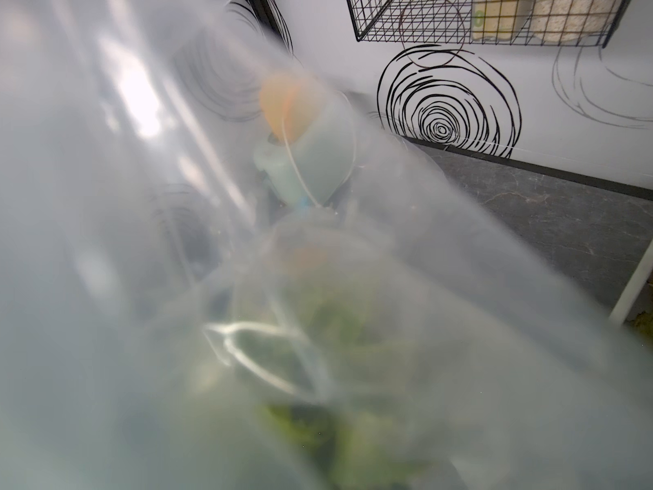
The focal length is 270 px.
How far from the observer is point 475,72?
1.616 feet

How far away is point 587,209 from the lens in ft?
1.482

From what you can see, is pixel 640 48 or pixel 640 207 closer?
pixel 640 48

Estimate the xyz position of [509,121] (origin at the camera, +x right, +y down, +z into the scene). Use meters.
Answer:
(0.340, -0.215, 0.516)

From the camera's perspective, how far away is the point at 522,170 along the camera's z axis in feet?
1.718

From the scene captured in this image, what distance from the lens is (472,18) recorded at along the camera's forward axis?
0.900 feet

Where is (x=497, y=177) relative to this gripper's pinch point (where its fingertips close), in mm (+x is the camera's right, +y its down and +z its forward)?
(330, -171, 440)

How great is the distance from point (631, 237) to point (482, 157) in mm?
262

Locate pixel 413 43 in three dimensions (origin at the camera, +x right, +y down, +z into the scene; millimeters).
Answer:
(163, -355, 519)

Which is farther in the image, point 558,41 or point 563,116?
point 563,116

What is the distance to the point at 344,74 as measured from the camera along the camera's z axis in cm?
68.0

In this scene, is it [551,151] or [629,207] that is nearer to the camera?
[629,207]

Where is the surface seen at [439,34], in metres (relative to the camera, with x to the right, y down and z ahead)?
(0.186, -0.324, 0.456)

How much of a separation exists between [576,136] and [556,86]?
0.092 metres

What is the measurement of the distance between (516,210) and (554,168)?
127 mm

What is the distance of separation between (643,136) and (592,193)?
0.089m

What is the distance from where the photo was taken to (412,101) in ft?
2.030

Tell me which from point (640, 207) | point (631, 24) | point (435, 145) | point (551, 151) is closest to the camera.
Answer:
point (631, 24)

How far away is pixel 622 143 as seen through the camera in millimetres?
433

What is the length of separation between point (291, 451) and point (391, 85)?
68.9 cm

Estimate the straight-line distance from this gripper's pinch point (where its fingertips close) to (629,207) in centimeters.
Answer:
58.5

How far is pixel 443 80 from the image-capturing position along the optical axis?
1.764 ft

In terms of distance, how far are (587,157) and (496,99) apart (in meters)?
0.177

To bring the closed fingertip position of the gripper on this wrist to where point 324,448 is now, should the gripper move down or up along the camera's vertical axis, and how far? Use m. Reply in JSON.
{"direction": "down", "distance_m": 0.108}

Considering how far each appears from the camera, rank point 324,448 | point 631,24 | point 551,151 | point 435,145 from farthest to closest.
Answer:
point 435,145 > point 551,151 > point 631,24 > point 324,448

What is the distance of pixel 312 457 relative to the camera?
0.218m
